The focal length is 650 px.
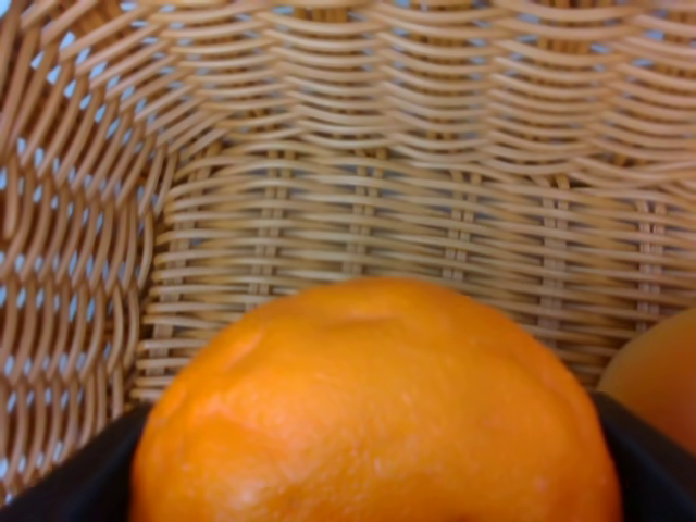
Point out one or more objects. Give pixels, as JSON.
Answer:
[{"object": "orange", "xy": [375, 404]}]

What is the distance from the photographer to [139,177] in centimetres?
17.5

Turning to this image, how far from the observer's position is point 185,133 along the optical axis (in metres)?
0.177

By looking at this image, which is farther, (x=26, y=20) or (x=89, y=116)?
(x=89, y=116)

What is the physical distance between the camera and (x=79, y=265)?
162 mm

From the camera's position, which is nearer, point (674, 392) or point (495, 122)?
point (674, 392)

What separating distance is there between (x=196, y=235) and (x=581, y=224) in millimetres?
103

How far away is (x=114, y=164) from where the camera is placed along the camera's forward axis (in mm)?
169

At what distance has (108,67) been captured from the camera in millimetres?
153

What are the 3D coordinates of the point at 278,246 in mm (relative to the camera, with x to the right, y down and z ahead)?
(-18, -5, 177)

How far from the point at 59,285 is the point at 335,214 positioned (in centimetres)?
7.0

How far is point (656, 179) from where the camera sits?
16.6cm

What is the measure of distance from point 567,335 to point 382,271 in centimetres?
5.0

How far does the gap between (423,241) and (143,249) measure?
75 millimetres

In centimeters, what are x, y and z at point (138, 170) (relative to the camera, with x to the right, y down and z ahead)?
(-5.5, -2.5, 17.3)

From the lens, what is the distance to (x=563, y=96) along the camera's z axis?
0.480ft

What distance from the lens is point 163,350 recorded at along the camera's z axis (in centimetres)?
17.6

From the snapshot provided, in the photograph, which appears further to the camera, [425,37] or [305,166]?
[305,166]
